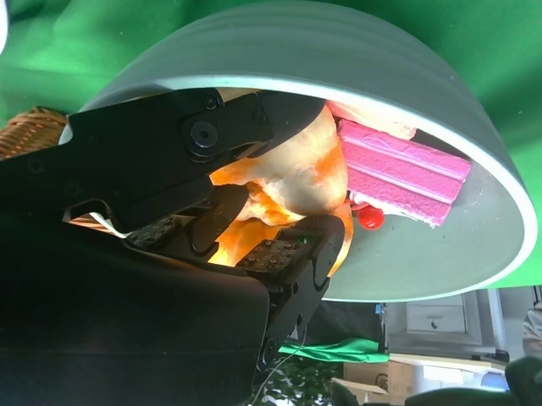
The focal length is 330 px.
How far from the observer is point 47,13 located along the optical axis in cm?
15.7

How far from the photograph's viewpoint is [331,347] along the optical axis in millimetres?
1056

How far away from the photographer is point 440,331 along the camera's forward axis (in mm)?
1887

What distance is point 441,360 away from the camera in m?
1.732

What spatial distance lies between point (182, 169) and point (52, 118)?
0.225 m

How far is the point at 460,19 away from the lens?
5.59 inches

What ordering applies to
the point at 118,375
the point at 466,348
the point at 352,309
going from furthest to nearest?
the point at 466,348, the point at 352,309, the point at 118,375

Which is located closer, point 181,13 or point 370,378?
point 181,13

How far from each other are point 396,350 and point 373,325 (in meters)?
1.071

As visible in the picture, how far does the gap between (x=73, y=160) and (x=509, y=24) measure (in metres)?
0.177

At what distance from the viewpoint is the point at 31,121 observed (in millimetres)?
234

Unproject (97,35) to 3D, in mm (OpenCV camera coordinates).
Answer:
(-91, -86, 166)

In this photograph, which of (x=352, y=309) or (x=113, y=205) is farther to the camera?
(x=352, y=309)

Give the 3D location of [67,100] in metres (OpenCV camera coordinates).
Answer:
(-0.146, -0.072, 0.229)

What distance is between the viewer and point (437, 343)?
1882mm

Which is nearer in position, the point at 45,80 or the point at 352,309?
the point at 45,80

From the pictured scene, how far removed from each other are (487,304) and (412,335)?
1.526ft

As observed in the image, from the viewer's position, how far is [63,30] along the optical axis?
0.545 ft

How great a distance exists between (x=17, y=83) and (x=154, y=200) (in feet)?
0.725

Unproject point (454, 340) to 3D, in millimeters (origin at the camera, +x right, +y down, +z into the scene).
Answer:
(1002, 778, 1827)

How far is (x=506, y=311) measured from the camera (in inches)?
69.52

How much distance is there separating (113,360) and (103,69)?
0.616 feet

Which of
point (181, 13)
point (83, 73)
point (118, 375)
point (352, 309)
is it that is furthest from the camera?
point (352, 309)
